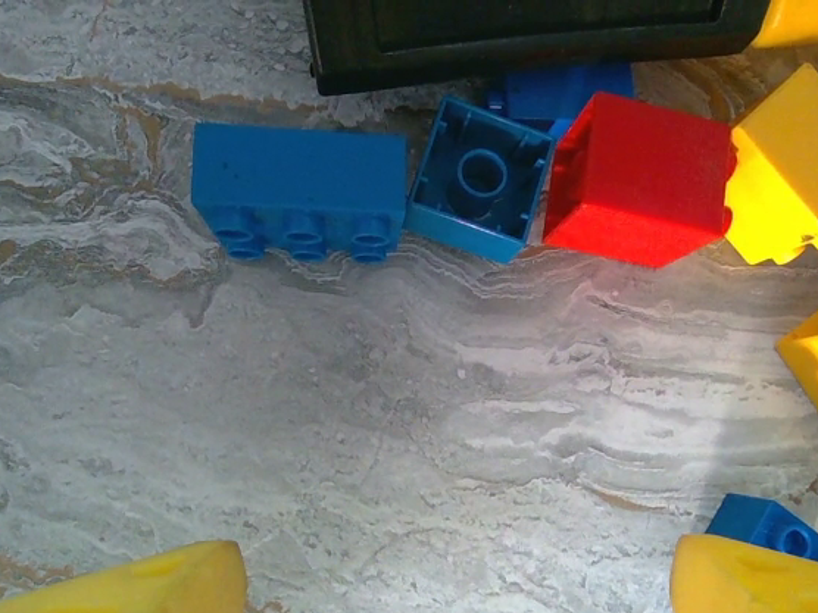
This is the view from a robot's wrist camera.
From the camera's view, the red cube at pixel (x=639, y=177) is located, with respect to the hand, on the right.
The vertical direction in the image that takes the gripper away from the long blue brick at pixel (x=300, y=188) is down.
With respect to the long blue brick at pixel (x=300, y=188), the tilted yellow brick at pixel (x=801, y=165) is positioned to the right in the frame.
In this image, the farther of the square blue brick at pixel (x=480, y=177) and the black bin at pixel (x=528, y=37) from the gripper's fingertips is the black bin.
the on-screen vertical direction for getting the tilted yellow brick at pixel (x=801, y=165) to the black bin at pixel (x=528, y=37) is up
